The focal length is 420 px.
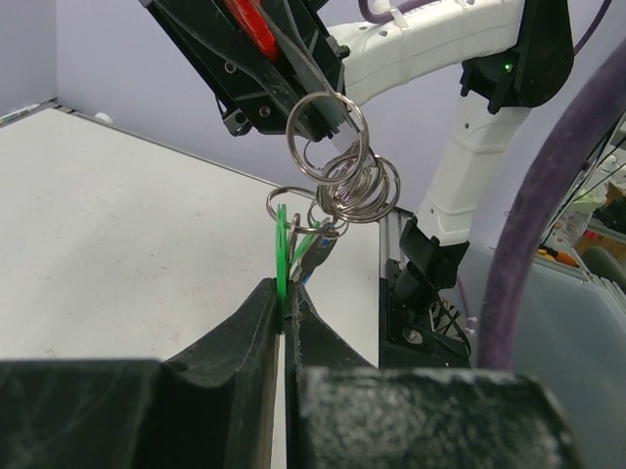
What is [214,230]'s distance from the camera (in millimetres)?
675

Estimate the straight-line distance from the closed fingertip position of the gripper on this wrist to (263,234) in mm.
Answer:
564

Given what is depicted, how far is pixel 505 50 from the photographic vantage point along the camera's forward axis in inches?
15.80

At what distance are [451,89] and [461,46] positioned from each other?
43.6cm

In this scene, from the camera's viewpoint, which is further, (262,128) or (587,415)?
(587,415)

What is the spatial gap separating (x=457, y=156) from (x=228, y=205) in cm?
40.0

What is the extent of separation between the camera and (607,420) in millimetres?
609

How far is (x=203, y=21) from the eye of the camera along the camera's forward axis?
19.3 centimetres

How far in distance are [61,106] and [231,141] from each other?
37.6cm

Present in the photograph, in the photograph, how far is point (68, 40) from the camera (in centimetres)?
82.5

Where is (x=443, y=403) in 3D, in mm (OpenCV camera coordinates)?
(10, 13, 32)

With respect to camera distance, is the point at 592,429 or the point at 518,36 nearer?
the point at 518,36

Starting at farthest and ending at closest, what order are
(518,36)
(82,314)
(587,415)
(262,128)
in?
(587,415)
(82,314)
(518,36)
(262,128)

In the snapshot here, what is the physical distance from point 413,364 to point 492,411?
1.899 feet

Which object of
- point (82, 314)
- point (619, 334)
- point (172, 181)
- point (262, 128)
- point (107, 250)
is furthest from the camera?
point (619, 334)

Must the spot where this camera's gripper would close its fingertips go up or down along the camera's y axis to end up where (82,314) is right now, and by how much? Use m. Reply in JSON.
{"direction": "down", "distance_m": 0.072}

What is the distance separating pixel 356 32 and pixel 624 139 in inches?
27.50

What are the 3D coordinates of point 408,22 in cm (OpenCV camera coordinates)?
(7.9, -17.5, 35.3)

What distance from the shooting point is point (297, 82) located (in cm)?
18.1

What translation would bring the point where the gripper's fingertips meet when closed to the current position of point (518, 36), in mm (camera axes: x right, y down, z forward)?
(198, -199, 243)

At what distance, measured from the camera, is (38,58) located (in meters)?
0.80

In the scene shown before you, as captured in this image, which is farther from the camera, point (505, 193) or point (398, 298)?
point (505, 193)

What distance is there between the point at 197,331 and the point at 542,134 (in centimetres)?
67.7

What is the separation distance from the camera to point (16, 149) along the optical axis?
678mm

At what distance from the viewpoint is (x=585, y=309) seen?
85.0 cm

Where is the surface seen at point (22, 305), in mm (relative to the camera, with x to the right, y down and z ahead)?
(-322, 79, 452)

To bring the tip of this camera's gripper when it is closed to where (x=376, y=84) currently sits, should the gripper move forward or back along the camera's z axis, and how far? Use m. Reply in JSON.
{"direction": "forward", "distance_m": 0.214}
